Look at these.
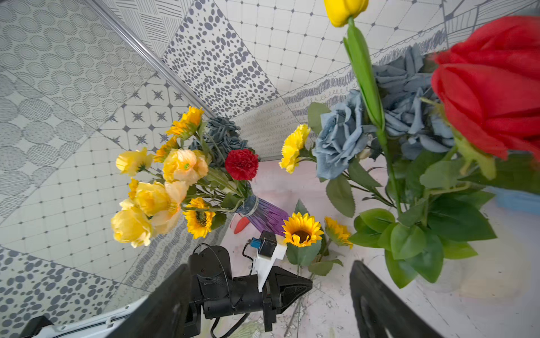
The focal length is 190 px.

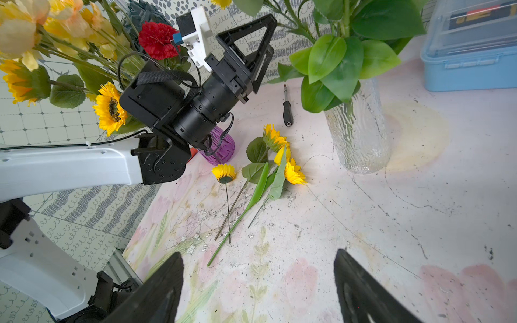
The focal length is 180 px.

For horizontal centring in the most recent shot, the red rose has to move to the right.
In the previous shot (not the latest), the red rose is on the right.
